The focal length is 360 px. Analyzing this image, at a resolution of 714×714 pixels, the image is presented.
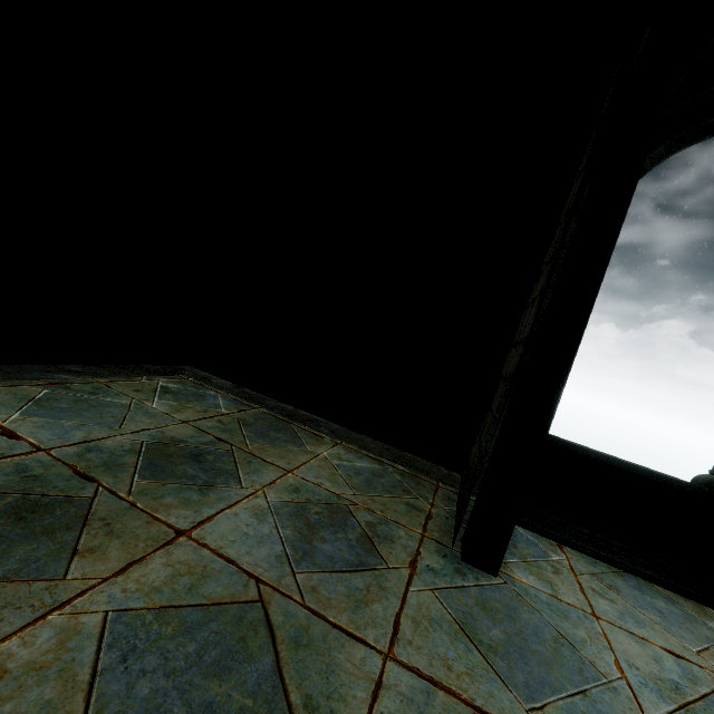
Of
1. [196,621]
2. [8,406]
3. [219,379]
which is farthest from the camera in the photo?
[219,379]

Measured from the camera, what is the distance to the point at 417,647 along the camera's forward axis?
5.58 feet

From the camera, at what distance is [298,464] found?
332 cm

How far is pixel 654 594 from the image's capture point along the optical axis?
296 cm

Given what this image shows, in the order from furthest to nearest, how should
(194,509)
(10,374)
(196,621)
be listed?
(10,374) → (194,509) → (196,621)

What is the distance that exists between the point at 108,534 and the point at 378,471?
2.48 meters

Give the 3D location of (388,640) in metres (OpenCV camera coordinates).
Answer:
(0.15, 1.34, 1.69)

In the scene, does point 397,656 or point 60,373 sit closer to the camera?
point 397,656

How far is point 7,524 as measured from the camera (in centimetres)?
167

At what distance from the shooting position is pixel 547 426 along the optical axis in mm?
2406

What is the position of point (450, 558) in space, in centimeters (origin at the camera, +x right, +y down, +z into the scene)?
(67, 144, 255)

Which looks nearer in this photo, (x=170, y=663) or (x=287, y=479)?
(x=170, y=663)

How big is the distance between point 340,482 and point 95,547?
189 cm

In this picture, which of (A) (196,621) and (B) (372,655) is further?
(B) (372,655)

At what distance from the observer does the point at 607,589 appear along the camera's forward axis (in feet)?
9.17

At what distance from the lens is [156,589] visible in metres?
1.58

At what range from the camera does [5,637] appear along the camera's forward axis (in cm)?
122

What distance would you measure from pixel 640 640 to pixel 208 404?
13.9 ft

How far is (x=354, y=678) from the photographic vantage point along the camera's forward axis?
145 centimetres

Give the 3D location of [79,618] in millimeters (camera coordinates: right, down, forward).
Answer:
(-1053, 994, 1356)

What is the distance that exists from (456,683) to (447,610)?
440mm

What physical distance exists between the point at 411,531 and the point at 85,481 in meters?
2.22

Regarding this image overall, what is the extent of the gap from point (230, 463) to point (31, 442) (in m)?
1.29
